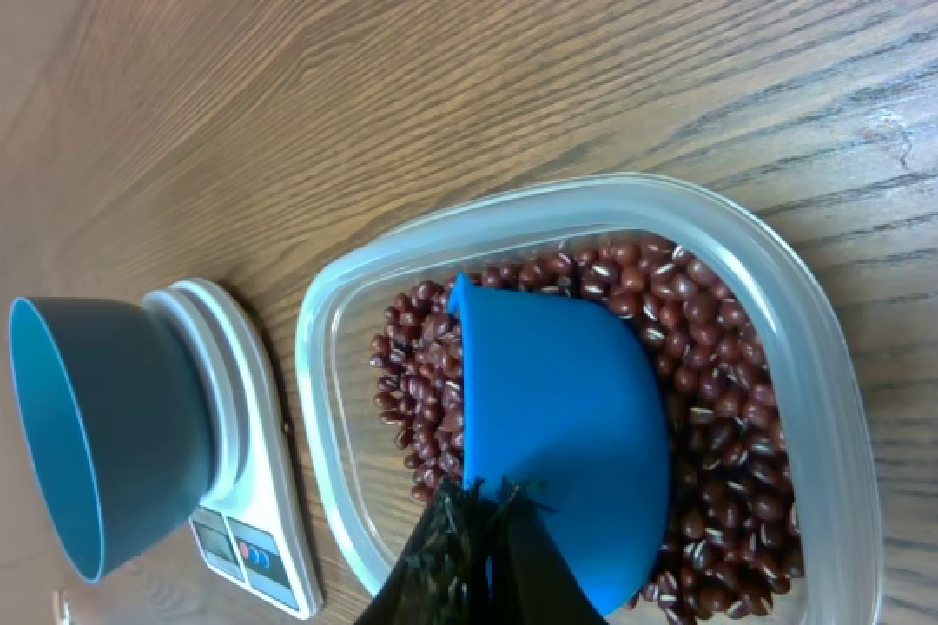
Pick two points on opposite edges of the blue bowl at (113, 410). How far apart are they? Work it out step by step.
Actual size ≈ 14.0 cm
Edge pixels: (83, 299), (149, 546)
Size in pixels = √((149 − 83)² + (546 − 299)²) = 256 px
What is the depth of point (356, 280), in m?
0.169
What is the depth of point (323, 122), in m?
0.282
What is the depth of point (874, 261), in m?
0.142
